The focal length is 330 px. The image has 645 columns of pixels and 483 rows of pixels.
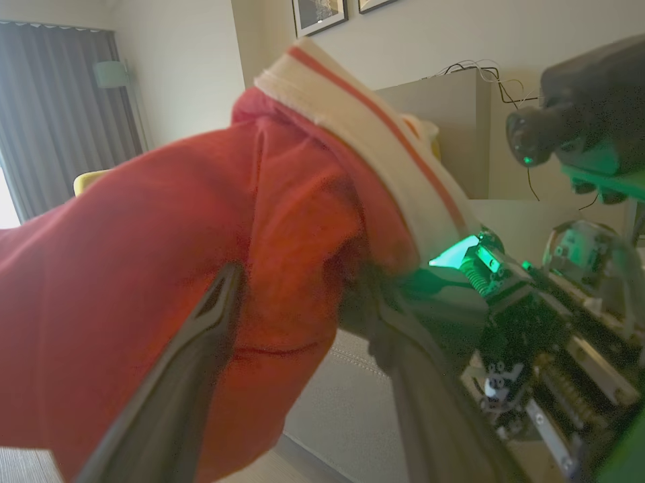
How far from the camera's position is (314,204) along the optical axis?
3.80 inches

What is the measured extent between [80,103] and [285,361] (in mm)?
3544

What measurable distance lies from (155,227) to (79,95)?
3.52 metres

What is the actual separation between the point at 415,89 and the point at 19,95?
299.9cm

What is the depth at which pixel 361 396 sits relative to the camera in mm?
476

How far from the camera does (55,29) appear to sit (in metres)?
2.45

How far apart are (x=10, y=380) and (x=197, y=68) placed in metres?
2.67

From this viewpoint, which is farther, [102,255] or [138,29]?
[138,29]

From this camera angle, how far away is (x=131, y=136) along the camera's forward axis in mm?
3022

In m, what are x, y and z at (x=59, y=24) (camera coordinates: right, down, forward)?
(-2.147, -1.777, 2.444)

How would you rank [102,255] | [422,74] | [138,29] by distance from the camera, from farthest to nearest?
1. [138,29]
2. [422,74]
3. [102,255]

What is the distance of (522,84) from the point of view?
56.15 inches

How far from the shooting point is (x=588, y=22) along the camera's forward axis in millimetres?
1231

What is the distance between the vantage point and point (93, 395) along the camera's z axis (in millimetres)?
97

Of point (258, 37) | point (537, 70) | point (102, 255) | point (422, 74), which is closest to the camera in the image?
point (102, 255)

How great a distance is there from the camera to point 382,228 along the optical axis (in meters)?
0.10

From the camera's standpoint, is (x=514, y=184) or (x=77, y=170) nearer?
(x=514, y=184)

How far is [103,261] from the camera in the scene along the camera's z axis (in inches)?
3.74

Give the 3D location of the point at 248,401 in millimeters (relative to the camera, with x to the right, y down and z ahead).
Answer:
(-23, 50, 102)

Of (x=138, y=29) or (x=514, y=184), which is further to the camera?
(x=138, y=29)

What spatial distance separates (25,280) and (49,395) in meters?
0.04

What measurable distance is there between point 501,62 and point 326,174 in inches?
68.58

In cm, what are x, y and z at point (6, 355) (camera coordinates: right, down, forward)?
(-9.9, 3.6, 9.6)
